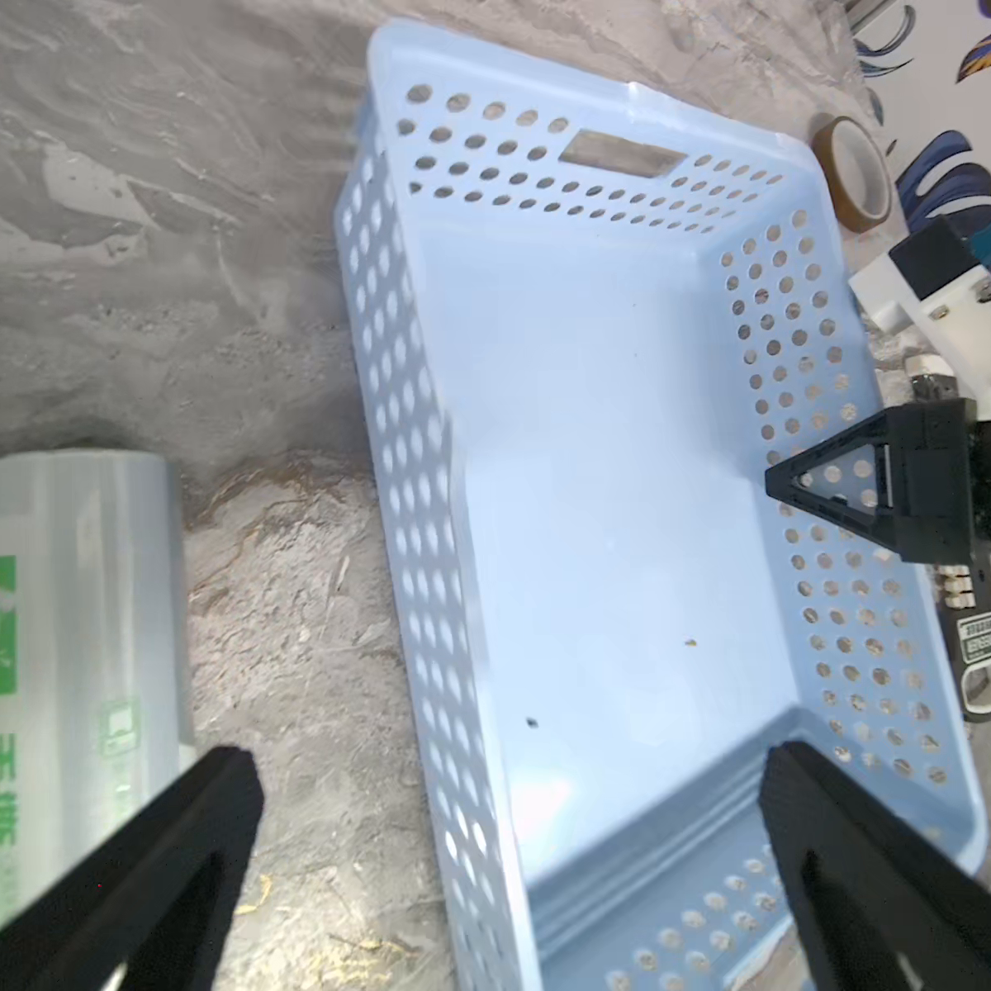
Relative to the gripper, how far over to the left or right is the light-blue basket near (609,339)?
0.052 m to the right
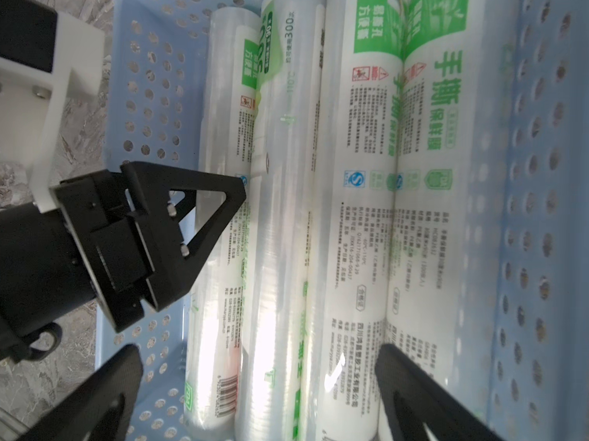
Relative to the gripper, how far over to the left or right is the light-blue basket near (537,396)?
0.098 m to the right
